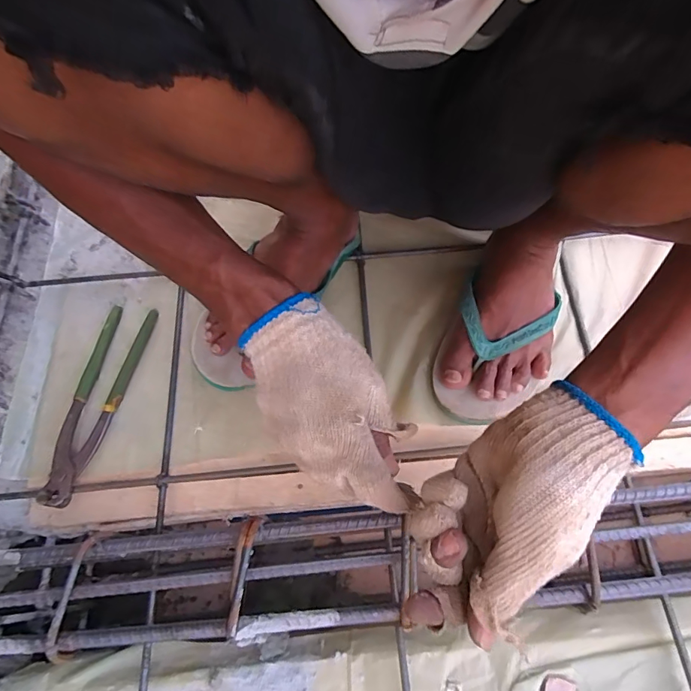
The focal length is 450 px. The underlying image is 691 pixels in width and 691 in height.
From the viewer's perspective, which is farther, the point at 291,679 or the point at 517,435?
the point at 291,679

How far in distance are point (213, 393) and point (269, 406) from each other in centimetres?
19.3

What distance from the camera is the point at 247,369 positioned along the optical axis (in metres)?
0.48

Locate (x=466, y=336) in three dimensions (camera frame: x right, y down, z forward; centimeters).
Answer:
(12.7, -0.9, 46.6)

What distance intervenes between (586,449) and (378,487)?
128 millimetres

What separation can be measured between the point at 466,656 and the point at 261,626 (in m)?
0.18

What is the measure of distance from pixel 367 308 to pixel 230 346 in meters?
0.16

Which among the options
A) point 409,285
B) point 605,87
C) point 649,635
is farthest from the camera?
point 409,285

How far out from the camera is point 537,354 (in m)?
0.47

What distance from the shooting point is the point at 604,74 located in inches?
6.46

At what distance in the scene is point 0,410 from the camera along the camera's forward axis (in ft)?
1.58

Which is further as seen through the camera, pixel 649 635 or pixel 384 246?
pixel 384 246

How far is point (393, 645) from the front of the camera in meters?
0.39

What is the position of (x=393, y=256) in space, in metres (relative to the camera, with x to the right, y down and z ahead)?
(0.060, -0.109, 0.556)

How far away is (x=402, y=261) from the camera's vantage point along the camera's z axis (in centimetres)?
55.3

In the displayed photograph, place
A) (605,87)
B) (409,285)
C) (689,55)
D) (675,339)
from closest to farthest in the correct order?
(689,55)
(605,87)
(675,339)
(409,285)

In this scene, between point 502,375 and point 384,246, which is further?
point 384,246

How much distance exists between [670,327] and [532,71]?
165mm

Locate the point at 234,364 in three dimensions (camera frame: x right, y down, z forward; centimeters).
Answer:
(-11.9, 2.1, 48.8)

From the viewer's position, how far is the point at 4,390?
487 millimetres

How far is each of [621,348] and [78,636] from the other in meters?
0.46

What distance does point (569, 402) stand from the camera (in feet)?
0.85

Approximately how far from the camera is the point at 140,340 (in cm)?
50.8
